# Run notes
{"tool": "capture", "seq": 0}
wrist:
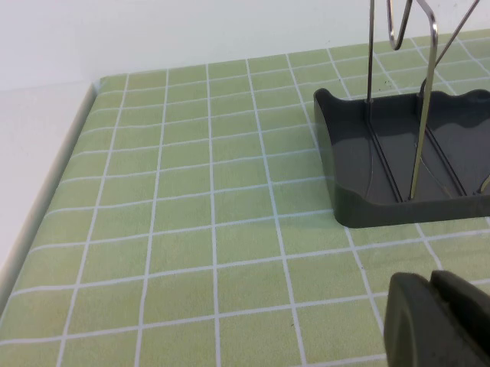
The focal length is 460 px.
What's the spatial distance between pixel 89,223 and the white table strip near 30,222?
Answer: 5.8cm
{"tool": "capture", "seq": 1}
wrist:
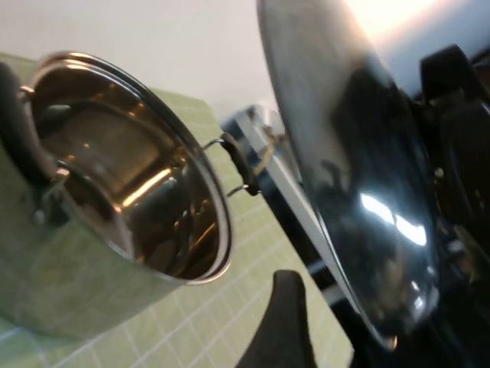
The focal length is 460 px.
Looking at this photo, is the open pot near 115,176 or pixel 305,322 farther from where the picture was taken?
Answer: The open pot near 115,176
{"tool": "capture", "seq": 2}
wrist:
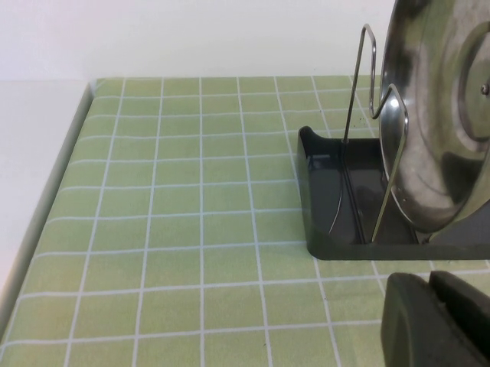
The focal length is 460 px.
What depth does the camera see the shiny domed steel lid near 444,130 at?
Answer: 39.4cm
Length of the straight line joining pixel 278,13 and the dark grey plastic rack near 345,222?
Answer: 27.6cm
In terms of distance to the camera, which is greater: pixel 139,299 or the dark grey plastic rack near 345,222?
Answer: The dark grey plastic rack near 345,222
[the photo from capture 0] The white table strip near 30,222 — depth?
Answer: 39.6cm
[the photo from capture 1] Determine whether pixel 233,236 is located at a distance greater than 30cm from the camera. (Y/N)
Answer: Y
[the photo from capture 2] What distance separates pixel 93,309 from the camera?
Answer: 36.6cm
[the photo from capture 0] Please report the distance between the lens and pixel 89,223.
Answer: 37.7cm
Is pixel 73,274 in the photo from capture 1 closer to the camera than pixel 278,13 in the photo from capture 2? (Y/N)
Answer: Y
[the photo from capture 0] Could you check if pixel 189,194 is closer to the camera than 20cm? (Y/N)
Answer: N
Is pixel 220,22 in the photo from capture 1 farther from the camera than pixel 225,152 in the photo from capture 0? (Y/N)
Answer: Y
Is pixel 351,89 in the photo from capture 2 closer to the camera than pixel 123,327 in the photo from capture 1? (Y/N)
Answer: N
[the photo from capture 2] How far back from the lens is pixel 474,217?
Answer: 43.4cm
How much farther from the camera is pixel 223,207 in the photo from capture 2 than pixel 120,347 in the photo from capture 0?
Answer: 15.9cm
